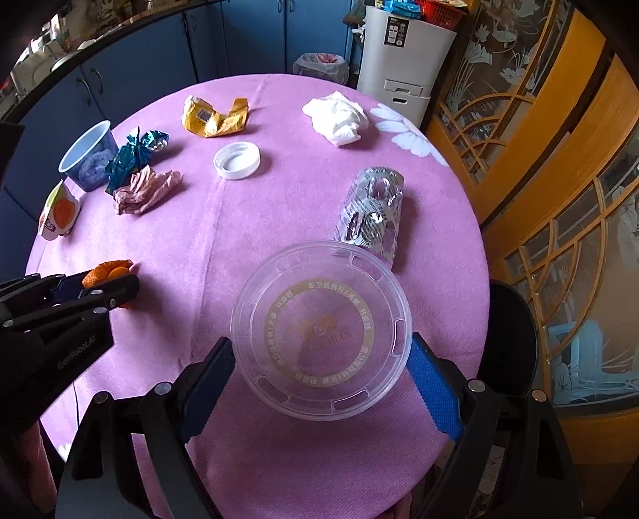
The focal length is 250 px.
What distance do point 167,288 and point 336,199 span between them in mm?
138

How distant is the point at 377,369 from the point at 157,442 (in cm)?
9.7

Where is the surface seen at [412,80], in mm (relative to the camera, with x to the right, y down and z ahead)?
(390, -801, 741)

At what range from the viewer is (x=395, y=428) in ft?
0.379

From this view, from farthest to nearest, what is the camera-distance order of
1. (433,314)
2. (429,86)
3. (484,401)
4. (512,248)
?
1. (429,86)
2. (512,248)
3. (433,314)
4. (484,401)

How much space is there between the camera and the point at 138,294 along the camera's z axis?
140 millimetres

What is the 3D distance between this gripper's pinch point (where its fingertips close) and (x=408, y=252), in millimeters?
84

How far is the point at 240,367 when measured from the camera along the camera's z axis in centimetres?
10.7

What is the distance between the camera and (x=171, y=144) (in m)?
0.205

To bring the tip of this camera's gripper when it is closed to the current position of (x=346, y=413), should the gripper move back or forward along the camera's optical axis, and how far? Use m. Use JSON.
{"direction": "back", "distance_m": 0.030}

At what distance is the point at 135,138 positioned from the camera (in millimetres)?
170

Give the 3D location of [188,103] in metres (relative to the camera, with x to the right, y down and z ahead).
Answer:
(-0.135, -0.172, 0.180)

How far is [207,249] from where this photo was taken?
15.7cm

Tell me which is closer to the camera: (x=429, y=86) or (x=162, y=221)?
(x=162, y=221)

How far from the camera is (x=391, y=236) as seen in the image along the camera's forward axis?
0.146 metres

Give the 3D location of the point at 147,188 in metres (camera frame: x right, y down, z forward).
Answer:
(-0.145, -0.069, 0.159)

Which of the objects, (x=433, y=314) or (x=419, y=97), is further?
(x=419, y=97)

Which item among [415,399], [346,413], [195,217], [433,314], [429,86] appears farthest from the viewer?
[429,86]

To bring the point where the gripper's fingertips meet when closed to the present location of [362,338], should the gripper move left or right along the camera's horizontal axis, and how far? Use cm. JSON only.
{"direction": "right", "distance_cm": 1.9}

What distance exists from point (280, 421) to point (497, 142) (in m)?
0.928

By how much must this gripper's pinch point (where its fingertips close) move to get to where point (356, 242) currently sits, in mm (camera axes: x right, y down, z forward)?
(20, -52, 9)

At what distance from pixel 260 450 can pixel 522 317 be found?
1.379 ft

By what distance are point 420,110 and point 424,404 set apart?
1197mm

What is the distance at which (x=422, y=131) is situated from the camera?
106.6 cm

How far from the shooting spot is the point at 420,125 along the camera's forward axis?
0.987 m

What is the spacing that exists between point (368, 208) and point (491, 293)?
0.301 metres

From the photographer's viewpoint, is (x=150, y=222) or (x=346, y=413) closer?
(x=346, y=413)
